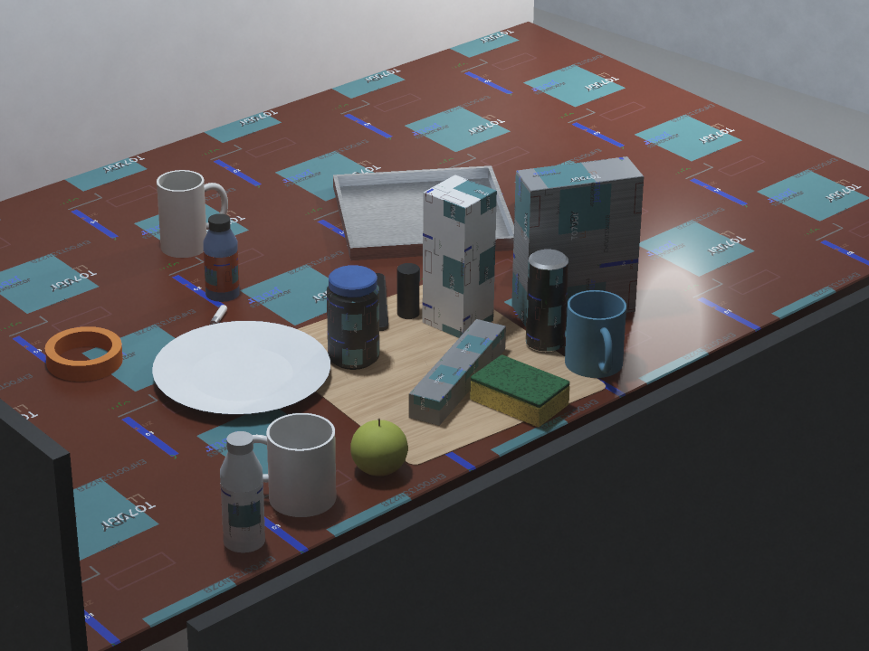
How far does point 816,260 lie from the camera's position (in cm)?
317.7

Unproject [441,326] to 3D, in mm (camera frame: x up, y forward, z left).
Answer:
(-2, 2990, -9)

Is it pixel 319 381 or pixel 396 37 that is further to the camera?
pixel 396 37

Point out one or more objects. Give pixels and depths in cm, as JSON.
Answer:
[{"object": "box", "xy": [580, 226], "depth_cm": 294.9}, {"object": "bottle", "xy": [221, 260], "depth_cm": 302.7}]

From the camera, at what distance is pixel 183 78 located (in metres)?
3.456

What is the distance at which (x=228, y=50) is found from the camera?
11.465 ft

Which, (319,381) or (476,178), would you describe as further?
(476,178)

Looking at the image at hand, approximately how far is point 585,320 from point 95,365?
0.641 meters

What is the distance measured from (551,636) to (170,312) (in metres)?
0.813

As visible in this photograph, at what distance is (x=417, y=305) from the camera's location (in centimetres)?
301.6

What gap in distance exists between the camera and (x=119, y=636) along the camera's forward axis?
2425 millimetres

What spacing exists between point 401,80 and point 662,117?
44.9 centimetres

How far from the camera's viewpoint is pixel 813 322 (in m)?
2.623

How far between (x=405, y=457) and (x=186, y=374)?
362 mm

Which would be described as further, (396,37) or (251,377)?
(396,37)

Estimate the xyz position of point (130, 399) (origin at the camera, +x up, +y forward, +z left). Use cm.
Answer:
(-9.5, 284.2, 39.2)

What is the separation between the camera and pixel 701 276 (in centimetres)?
313.5

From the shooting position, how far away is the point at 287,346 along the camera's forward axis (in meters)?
2.936
